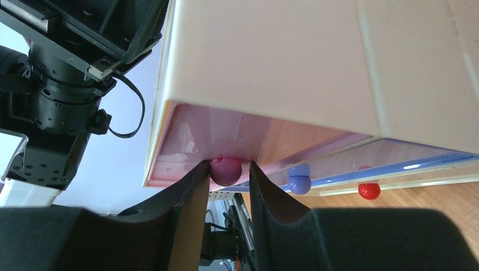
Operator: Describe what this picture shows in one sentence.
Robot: A close-up wrist-camera view shows dark gripper fingers at a round pink knob on a pale cabinet-like object, with blue and red knobs further along and black robotic equipment on the left.
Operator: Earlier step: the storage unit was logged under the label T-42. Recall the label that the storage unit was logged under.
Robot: T-42
Operator: how much do we shift the wrist sideways to center the fingers on the pink knob near (224, 167)
Answer in a sentence.
Robot: The lateral offset of the pink knob near (224, 167) from the gripper fingertips is 0.1 cm left.
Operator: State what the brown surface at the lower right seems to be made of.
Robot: Wood, or something wood-like
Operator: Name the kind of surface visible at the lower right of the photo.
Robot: A light brown, wood-look surface
